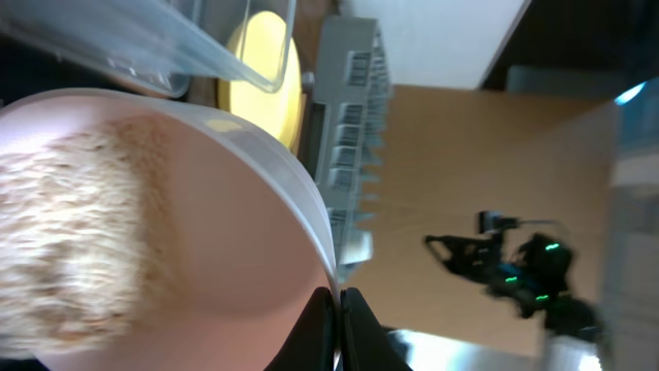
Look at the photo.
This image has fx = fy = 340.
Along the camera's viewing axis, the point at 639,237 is 2.321 metres out.
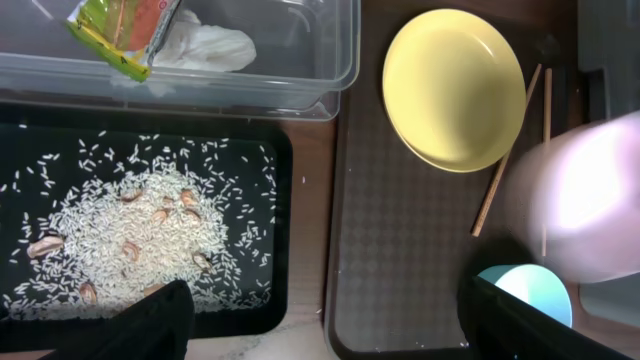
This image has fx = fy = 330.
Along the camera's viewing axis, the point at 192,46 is 0.286 metres out.
